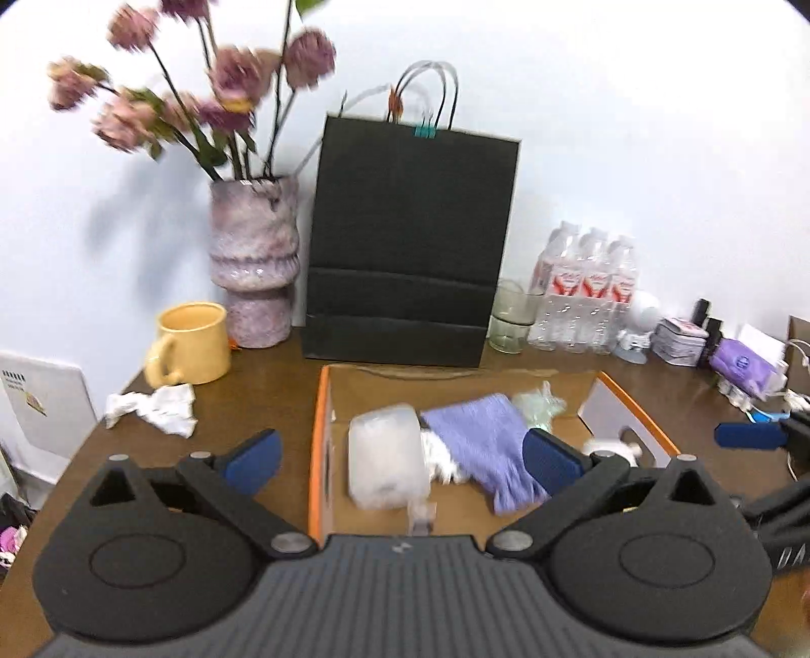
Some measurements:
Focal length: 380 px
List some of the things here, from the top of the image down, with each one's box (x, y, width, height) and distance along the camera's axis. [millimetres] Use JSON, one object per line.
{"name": "pink flower", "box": [284, 29, 52, 60], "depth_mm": 309}
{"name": "pink flower", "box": [209, 46, 71, 67], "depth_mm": 285}
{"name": "pink flower", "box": [93, 90, 63, 62], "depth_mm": 261}
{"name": "pink flower", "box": [161, 92, 37, 40], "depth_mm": 342}
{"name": "pink flower", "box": [197, 99, 55, 33], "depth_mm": 299}
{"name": "black paper bag", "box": [303, 116, 215, 251], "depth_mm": 472}
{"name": "marbled vase", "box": [209, 178, 91, 170], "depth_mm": 447}
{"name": "plastic water bottle", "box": [528, 221, 52, 130], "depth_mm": 575}
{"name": "plastic water bottle", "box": [576, 228, 37, 125], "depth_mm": 610}
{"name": "plastic water bottle", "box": [604, 235, 35, 116], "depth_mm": 589}
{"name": "yellow mug", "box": [144, 302, 87, 86], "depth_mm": 405}
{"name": "cardboard box", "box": [308, 364, 371, 183], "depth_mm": 420}
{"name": "crumpled white tissue", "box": [105, 384, 92, 54], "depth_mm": 355}
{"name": "purple cloth", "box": [422, 394, 127, 120], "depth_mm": 349}
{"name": "white plastic container", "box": [348, 404, 82, 106], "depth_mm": 298}
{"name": "crumpled white tissue", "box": [420, 429, 49, 55], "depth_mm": 327}

